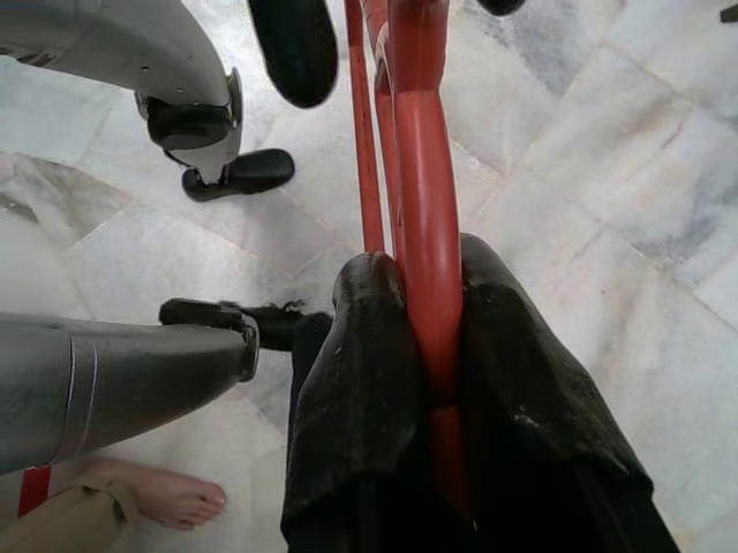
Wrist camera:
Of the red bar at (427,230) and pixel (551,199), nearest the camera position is the red bar at (427,230).
